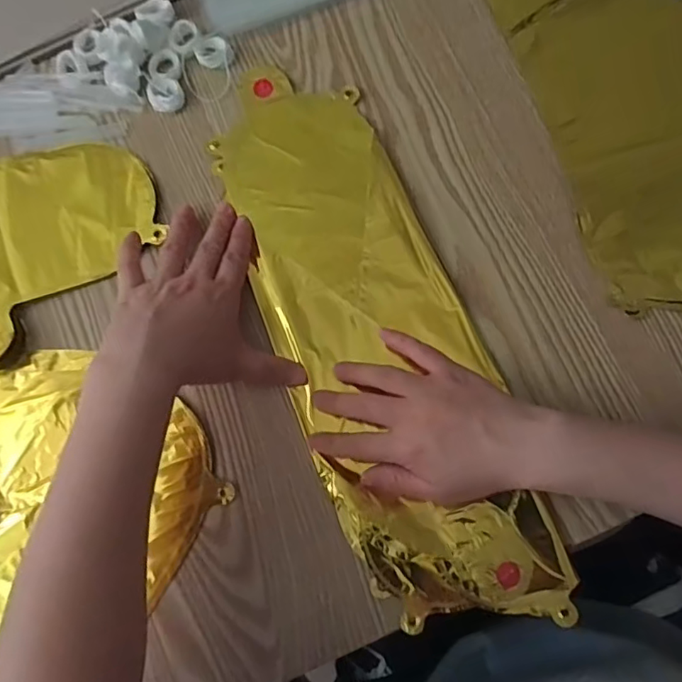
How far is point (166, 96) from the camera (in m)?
0.414
